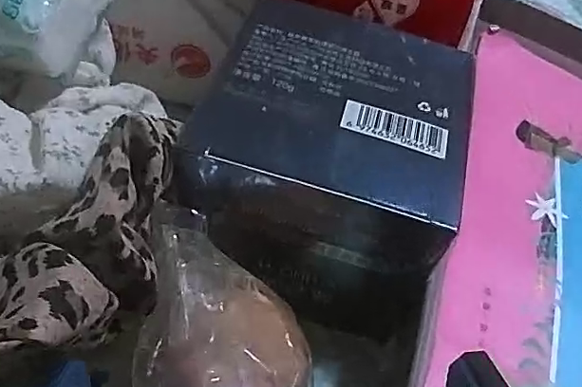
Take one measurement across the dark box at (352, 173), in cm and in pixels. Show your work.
True size ~ 7.1 cm
Edges: (190, 119), (460, 210)
Size in pixels = sqrt((460 - 190)**2 + (210 - 119)**2) = 285 px
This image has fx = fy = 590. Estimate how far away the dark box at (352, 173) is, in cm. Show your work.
Depth = focal length * true size / size in pixels = 590 * 7.1 / 285 = 14.7 cm
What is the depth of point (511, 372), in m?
0.18
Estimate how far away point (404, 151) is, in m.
0.15
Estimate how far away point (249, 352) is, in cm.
13.0
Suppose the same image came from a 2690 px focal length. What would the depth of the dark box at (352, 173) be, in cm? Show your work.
Depth = focal length * true size / size in pixels = 2690 * 7.1 / 285 = 67.0 cm
